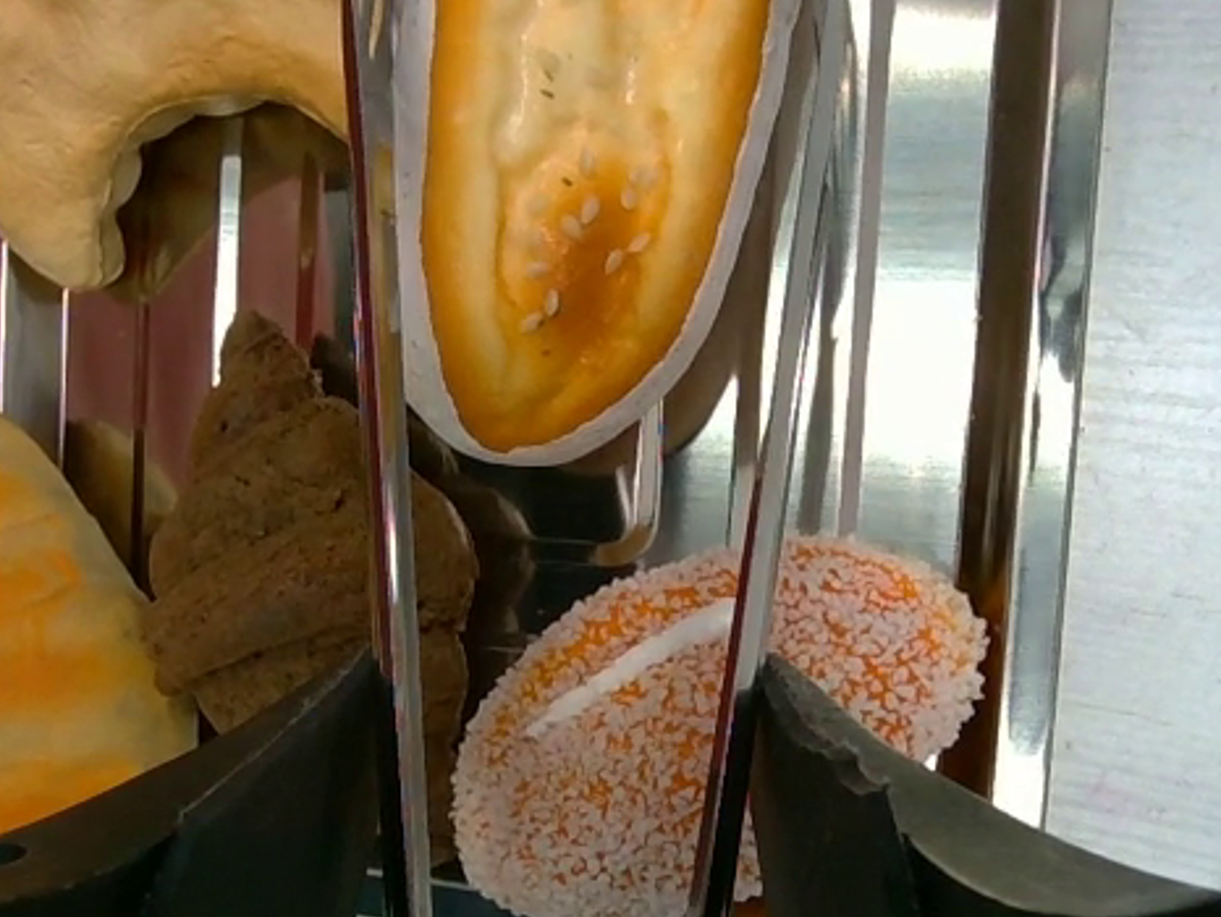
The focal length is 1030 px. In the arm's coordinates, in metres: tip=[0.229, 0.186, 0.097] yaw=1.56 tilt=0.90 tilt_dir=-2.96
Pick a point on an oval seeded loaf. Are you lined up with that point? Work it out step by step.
Oval seeded loaf: pixel (572, 158)
Spot straight below the gripper: (628, 654)
Offset right in the picture ≈ -0.007 m
Offset up in the picture ≈ 0.084 m
Picture right, in the arm's axes = (cos(yaw), sin(yaw)) = (cos(1.56), sin(1.56)) = (0.011, 1.000)
Picture up, in the arm's axes = (-sin(yaw), cos(yaw)) = (-1.000, 0.011)
Move = offset right × picture right + offset up × picture up = -0.007 × (0.011, 1.000) + 0.084 × (-1.000, 0.011) = (-0.084, -0.006) m
New position = tip + move = (0.229, 0.186) + (-0.084, -0.006) = (0.145, 0.180) m
Length of the move = √((-0.084)² + (-0.006)²) = 0.084 m
Lined up (within 0.02 m)? 0.084 ≥ 0.02, so no
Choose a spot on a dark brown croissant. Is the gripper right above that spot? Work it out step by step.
Dark brown croissant: pixel (284, 538)
Spot straight below the gripper: (628, 654)
Offset right in the picture ≈ -0.068 m
Offset up in the picture ≈ 0.020 m
Picture right, in the arm's axes = (cos(yaw), sin(yaw)) = (cos(1.56), sin(1.56)) = (0.011, 1.000)
Picture up, in the arm's axes = (-sin(yaw), cos(yaw)) = (-1.000, 0.011)
Move = offset right × picture right + offset up × picture up = -0.068 × (0.011, 1.000) + 0.020 × (-1.000, 0.011) = (-0.021, -0.068) m
New position = tip + move = (0.229, 0.186) + (-0.021, -0.068) = (0.208, 0.118) m
Length of the move = √((-0.021)² + (-0.068)²) = 0.071 m
Lined up (within 0.02 m)? 0.071 ≥ 0.02, so no
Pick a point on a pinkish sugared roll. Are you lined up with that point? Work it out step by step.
Pinkish sugared roll: pixel (611, 763)
Spot straight below the gripper: (628, 654)
Offset right in the picture ≈ -0.002 m
Offset up in the picture ≈ -0.019 m
Picture right, in the arm's axes = (cos(yaw), sin(yaw)) = (cos(1.56), sin(1.56)) = (0.011, 1.000)
Picture up, in the arm's axes = (-sin(yaw), cos(yaw)) = (-1.000, 0.011)
Move = offset right × picture right + offset up × picture up = -0.002 × (0.011, 1.000) + (-0.019) × (-1.000, 0.011) = (0.019, -0.002) m
New position = tip + move = (0.229, 0.186) + (0.019, -0.002) = (0.248, 0.184) m
Length of the move = √(0.019² + (-0.002)²) = 0.019 m
Lined up (within 0.02 m)? 0.019 < 0.02, so yes
